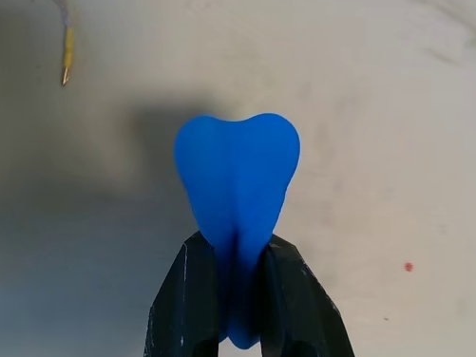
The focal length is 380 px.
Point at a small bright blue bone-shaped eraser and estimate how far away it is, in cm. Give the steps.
Location: (238, 176)
Edges: (236, 122), (246, 347)
Size in the image = sqrt((246 - 236)^2 + (347 - 122)^2) = 225 px
True size ≈ 6.7 cm
Depth = focal length * true size / size in the image = 380 * 6.7 / 225 = 11.3 cm
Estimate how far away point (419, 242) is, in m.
0.15
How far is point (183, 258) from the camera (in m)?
0.10
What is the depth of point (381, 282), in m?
0.15
